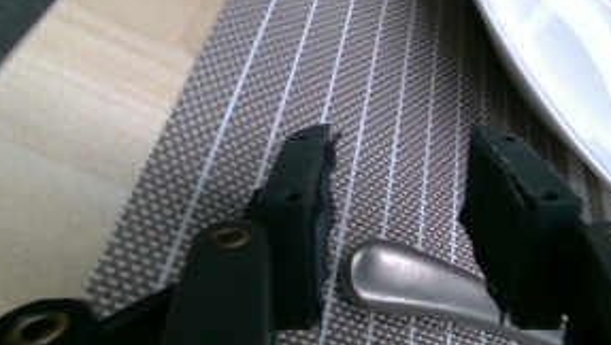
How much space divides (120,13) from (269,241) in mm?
81

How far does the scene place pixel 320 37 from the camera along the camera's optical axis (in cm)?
14.8

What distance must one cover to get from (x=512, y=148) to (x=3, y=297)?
0.319 ft

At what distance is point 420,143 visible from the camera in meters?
0.151

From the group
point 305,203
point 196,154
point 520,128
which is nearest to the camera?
point 305,203

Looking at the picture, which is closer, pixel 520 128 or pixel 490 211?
pixel 490 211

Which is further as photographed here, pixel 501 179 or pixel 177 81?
pixel 177 81

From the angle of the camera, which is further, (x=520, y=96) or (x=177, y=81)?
(x=520, y=96)

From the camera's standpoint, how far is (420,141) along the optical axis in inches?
5.95

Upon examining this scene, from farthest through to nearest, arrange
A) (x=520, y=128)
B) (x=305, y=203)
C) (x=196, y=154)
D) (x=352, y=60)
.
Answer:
(x=520, y=128), (x=352, y=60), (x=196, y=154), (x=305, y=203)

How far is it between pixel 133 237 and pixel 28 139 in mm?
28

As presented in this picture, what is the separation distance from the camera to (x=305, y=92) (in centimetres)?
13.6

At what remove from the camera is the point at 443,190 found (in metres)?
0.148

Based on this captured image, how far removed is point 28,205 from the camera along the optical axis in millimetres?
95

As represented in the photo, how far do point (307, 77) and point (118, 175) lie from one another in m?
0.061

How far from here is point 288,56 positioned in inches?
5.46

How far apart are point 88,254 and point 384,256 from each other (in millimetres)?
60

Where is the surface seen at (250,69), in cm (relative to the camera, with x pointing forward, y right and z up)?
(13.0, -1.5, 2.9)

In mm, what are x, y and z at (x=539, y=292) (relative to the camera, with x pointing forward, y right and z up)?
(74, 39, -20)

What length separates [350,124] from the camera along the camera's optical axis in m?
0.140

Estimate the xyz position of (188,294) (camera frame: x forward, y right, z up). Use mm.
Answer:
(60, -14, -15)

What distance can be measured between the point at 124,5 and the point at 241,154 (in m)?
0.048

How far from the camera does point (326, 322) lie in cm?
11.3
